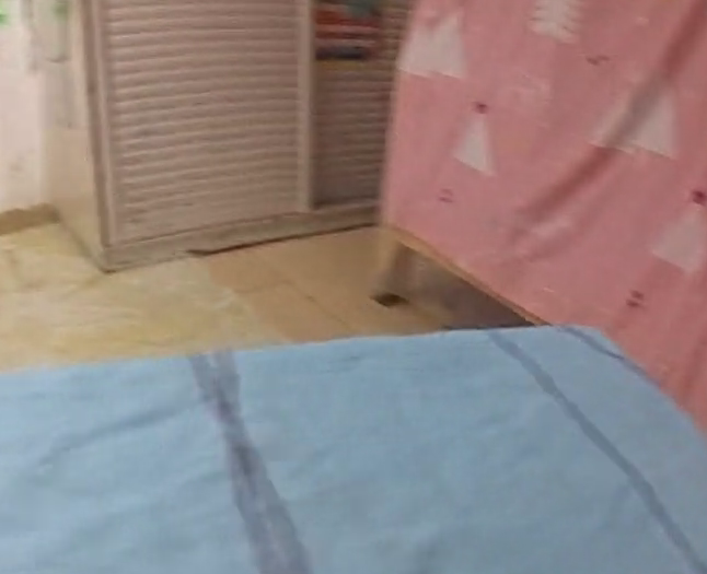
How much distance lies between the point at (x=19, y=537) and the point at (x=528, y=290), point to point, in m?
~1.501 metres

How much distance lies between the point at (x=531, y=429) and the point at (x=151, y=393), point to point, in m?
~0.176 metres

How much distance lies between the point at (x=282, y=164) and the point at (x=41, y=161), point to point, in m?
~0.929 metres

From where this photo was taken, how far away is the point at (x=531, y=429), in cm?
Roughly 30.4 centimetres.

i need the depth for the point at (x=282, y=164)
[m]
The camera is 2.350 metres from the point at (x=282, y=164).

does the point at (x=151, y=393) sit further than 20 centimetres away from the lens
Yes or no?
yes

